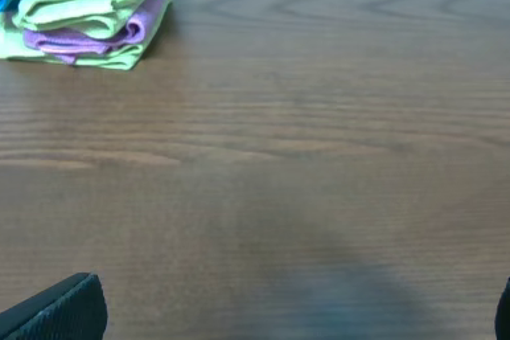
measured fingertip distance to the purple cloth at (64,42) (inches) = 14.7
